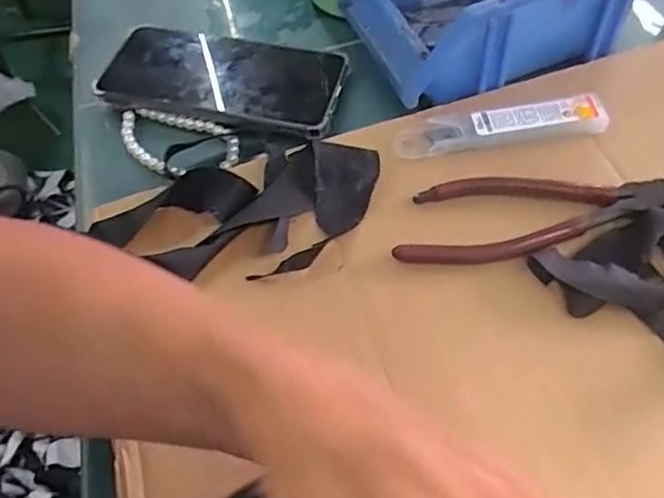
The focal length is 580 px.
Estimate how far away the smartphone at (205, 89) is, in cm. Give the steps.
Opposite edges: (109, 63), (338, 98)
Actual span parallel to the image plane ≈ 15.8 cm
Span in pixels = √((338 - 109)² + (98 - 63)²) = 232 px
Depth = focal length × actual span / span in pixels = 580 × 15.8 / 232 = 39.5 cm
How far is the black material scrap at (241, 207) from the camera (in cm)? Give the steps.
Opposite edges: (88, 234), (380, 167)
Actual span parallel to the image plane ≈ 16.7 cm
Span in pixels = √((380 - 88)² + (234 - 167)²) = 300 px
Depth = focal length × actual span / span in pixels = 580 × 16.7 / 300 = 32.3 cm
